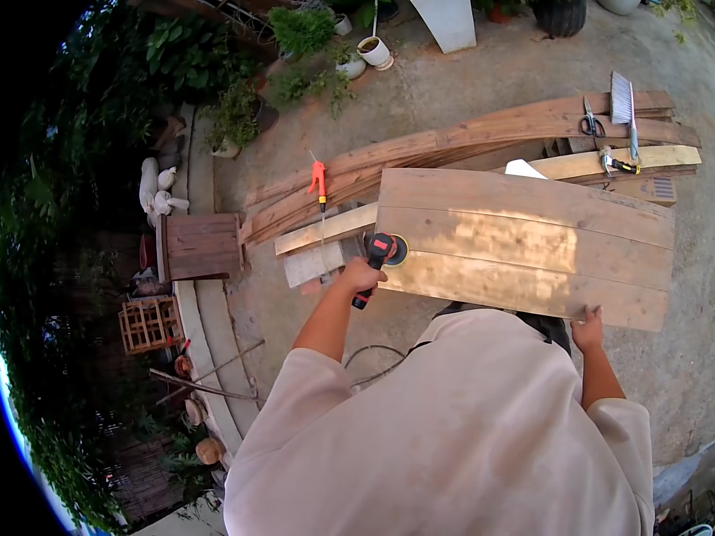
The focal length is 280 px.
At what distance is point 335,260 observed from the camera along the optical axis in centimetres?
117.3

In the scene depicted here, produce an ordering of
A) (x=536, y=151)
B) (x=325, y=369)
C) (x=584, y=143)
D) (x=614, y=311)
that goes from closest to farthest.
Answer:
(x=325, y=369), (x=614, y=311), (x=584, y=143), (x=536, y=151)

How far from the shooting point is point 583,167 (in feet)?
1.999

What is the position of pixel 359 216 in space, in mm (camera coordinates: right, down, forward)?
(4, -198, 1051)

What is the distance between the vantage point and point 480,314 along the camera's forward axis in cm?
53.8

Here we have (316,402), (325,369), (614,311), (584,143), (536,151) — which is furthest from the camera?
(536,151)

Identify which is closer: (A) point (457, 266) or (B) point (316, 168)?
(A) point (457, 266)

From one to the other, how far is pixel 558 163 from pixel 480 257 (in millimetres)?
430

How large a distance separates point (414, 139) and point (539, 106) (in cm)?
43.1

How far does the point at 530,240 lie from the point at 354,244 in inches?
31.65

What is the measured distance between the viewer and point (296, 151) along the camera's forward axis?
6.410 ft

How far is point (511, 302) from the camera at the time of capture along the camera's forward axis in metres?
0.628

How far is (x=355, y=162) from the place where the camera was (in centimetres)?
91.8

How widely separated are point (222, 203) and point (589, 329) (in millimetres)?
3106

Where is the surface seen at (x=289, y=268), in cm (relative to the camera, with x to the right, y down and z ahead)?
(-33.2, -0.2, 131.5)

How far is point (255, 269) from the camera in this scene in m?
2.244

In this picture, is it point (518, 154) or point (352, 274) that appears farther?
point (518, 154)

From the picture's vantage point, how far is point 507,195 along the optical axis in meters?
0.626

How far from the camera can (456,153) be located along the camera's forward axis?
31.20 inches

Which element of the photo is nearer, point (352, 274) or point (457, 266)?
point (352, 274)

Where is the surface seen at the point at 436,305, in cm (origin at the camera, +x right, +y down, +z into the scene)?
(42.6, 20.2, 144.0)

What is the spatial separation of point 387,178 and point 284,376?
2.055 feet

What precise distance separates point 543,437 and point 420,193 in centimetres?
68.0
